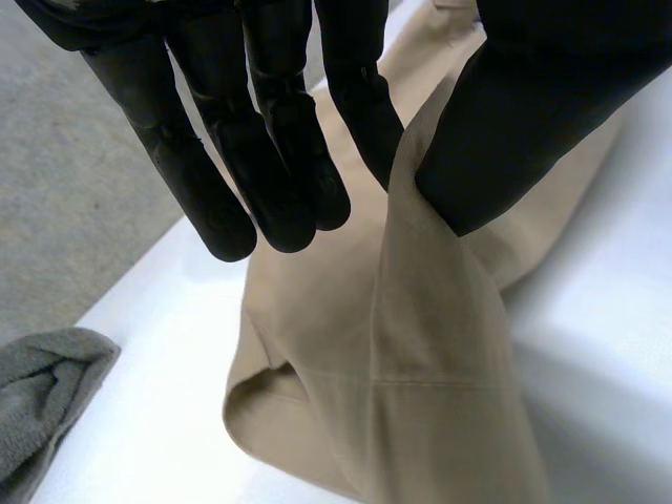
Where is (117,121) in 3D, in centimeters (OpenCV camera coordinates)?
(-32.8, -20.0, 60.9)

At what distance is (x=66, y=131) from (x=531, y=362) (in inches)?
25.98

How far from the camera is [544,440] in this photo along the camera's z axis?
141mm

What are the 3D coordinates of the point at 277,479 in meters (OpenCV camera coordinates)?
(-0.028, 0.106, 0.193)

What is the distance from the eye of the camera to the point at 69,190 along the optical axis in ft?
1.96

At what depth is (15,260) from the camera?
58.6cm

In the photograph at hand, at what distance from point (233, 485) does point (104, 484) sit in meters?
0.13

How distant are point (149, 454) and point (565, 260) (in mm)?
272

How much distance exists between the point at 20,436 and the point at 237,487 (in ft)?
0.82

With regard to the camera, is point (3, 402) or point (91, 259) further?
point (91, 259)

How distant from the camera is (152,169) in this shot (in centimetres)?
65.1

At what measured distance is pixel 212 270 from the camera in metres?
0.42

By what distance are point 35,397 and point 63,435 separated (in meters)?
0.04

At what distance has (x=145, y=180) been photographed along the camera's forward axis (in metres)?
0.65

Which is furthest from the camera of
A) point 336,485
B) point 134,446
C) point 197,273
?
point 197,273

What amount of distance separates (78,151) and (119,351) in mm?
339

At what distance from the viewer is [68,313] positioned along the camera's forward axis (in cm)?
63.5

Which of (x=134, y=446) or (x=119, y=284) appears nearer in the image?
(x=134, y=446)

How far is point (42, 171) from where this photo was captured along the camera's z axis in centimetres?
57.7

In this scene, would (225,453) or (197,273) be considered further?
(197,273)

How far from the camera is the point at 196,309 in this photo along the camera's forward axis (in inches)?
14.86

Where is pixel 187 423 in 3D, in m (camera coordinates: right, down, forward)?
(-0.097, 0.109, 0.266)

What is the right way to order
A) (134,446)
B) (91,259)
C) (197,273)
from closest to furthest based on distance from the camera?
(134,446) < (197,273) < (91,259)
